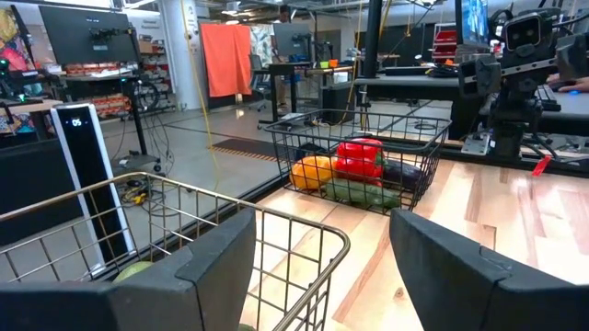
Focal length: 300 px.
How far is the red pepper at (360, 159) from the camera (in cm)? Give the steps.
Real size ≈ 7.7 cm
Edges: (338, 156), (382, 162)
Size in the image = √((382 − 338)² + (162 − 156)²) = 44 px
Distance = focal length × real size / size in the image = 300 × 7.7 / 44 = 52.5 cm
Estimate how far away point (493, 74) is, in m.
0.470
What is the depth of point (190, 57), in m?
5.405
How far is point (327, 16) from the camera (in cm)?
494.1
